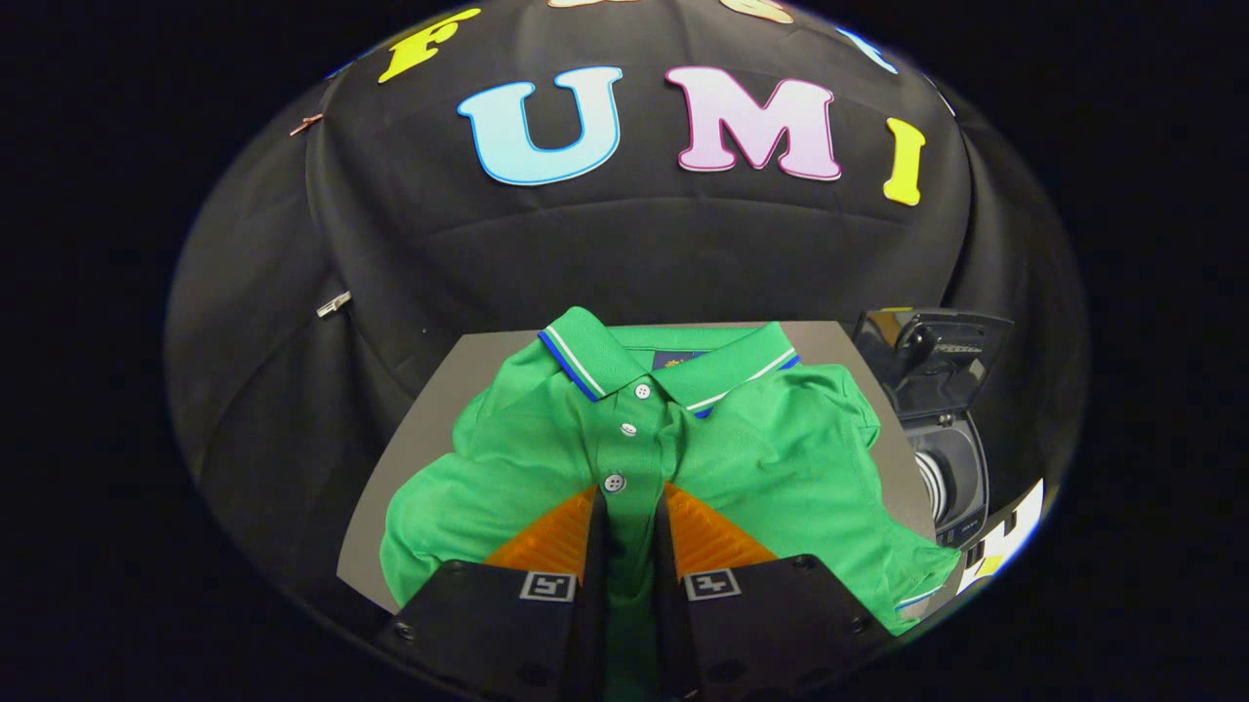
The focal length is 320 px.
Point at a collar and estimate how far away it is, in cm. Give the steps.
Position in the image: (596, 352)
Edges: (554, 355), (769, 371)
Span in the image = sqrt((769 - 554)^2 + (371 - 355)^2) = 216 px
Physical span ≈ 13.7 cm
Distance = focal length * physical span / span in the image = 320 * 13.7 / 216 = 20.3 cm
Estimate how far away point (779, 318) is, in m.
0.771
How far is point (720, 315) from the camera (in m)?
0.762
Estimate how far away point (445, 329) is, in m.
0.754
